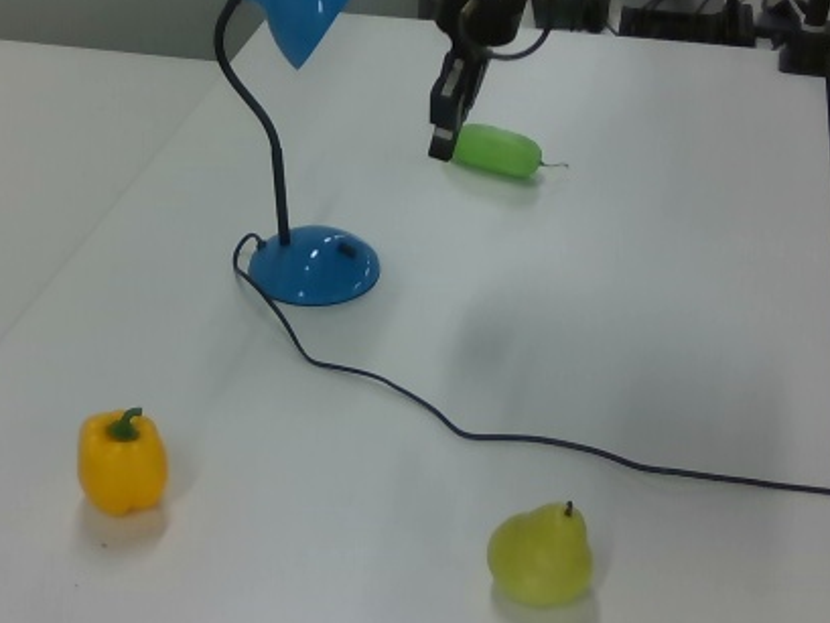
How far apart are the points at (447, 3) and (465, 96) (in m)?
0.094
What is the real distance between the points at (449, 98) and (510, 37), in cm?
7.5
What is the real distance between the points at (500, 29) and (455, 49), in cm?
4.2
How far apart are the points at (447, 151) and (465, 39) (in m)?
0.122
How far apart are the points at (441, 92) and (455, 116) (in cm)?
3.3
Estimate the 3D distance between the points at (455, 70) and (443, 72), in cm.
3.1
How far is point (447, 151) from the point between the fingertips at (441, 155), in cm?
2.0
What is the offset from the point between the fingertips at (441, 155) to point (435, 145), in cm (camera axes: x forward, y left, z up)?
-1.8, 0.8, 0.7
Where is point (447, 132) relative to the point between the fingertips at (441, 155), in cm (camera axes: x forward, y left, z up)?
-2.5, -0.2, 1.7
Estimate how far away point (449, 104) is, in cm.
109.7
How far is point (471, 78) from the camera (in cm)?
111.7
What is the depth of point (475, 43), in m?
1.080
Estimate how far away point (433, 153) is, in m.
1.178
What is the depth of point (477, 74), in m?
1.112
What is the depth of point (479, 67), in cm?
110.9
